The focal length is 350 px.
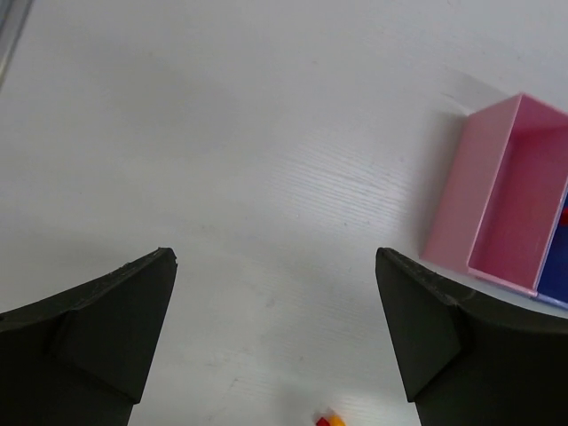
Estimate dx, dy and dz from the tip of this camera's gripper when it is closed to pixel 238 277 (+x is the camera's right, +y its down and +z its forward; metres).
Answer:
(-0.040, 0.040, 0.180)

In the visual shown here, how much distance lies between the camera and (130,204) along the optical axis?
312 millimetres

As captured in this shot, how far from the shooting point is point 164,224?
0.32 m

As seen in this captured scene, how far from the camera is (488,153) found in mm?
317

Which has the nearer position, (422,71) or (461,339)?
(461,339)

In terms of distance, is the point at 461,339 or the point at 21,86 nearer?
the point at 461,339

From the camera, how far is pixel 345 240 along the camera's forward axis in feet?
1.14

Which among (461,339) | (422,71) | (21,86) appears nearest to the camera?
(461,339)

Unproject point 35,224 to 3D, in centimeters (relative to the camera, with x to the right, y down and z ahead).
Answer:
(-21.8, 0.5, 29.7)

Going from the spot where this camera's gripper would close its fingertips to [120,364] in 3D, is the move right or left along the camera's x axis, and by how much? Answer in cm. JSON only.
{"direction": "left", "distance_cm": 4.4}

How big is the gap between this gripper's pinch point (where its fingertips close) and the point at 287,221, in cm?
18.8

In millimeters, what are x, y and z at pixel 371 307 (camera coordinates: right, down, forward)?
(86, 91, 353)

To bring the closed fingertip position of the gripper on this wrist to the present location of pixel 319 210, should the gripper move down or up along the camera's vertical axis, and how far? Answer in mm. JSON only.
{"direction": "up", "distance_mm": 23}

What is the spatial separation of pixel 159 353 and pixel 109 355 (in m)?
0.24

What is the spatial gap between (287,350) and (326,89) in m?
0.26

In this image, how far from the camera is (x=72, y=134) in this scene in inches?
11.91

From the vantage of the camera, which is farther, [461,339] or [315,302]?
[315,302]

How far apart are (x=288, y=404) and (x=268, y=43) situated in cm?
35.2

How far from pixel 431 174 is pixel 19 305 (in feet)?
1.34

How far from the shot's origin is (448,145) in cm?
36.8

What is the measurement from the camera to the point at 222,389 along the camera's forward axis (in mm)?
327

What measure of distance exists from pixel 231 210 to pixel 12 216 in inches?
7.31

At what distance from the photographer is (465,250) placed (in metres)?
0.30

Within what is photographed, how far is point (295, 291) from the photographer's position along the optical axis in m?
0.34

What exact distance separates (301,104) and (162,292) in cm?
25.3

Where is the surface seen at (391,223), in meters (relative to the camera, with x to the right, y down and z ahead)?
(0.108, 0.005, 0.357)

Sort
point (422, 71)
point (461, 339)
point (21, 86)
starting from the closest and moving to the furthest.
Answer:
1. point (461, 339)
2. point (21, 86)
3. point (422, 71)
